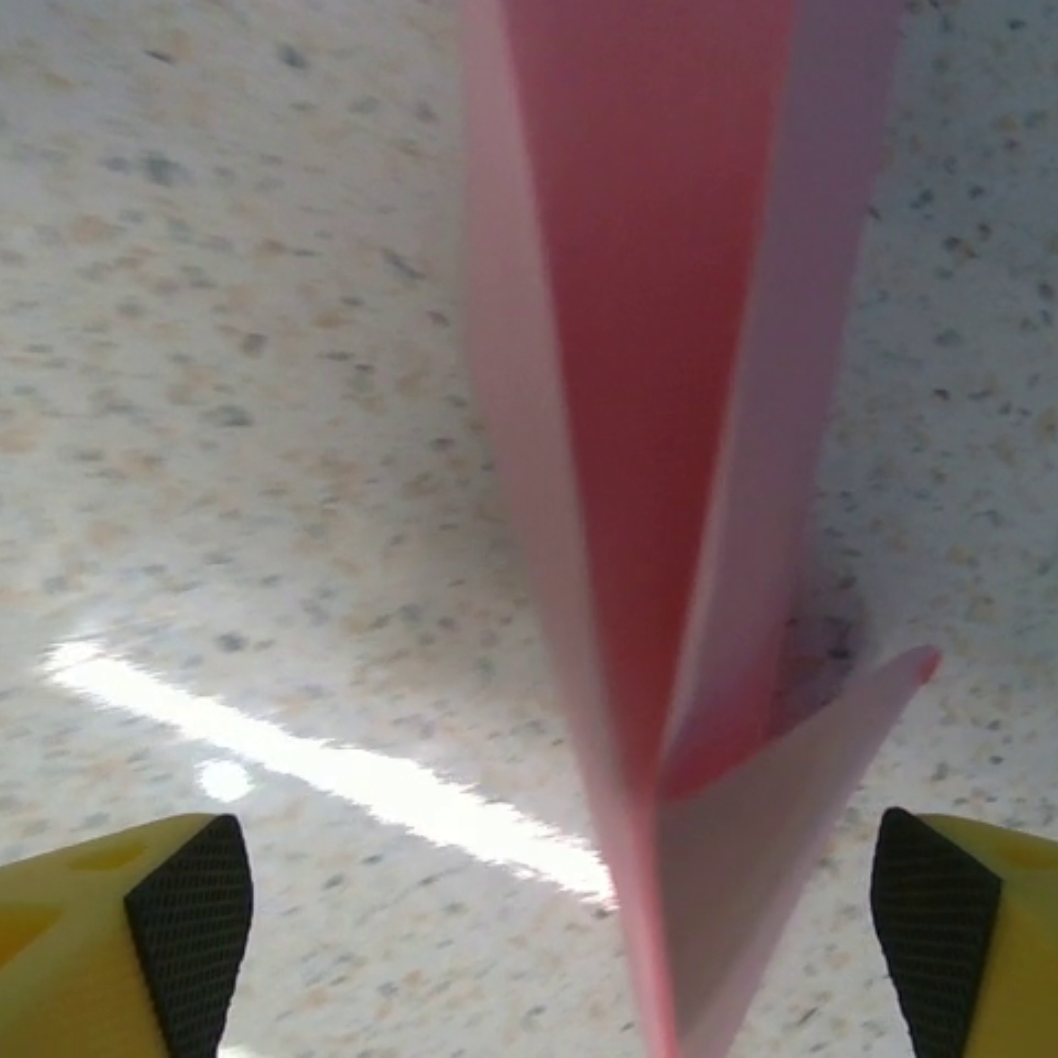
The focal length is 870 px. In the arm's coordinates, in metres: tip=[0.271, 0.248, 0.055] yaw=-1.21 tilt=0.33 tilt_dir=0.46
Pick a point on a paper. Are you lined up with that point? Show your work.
Paper: at (675, 153)
Spot straight below the gripper: (570, 719)
Gap right in the image ~ 0.017 m
Gap up in the image ~ 0.087 m
Image right, in the arm's axes = (cos(yaw), sin(yaw)) = (cos(-1.21), sin(-1.21)) = (0.353, -0.936)
Image up, in the arm's axes = (-sin(yaw), cos(yaw)) = (0.936, 0.353)
Move = gap right * image right + gap up * image up = 0.017 * (0.353, -0.936) + 0.087 * (0.936, 0.353) = (0.087, 0.015) m
Target = tip + move = (0.271, 0.248) + (0.087, 0.015) = (0.358, 0.263) m
Distance to move = sqrt(0.087**2 + 0.015**2) = 0.088 m
Lined up (within 0.02 m)? 0.088 >= 0.02, so no
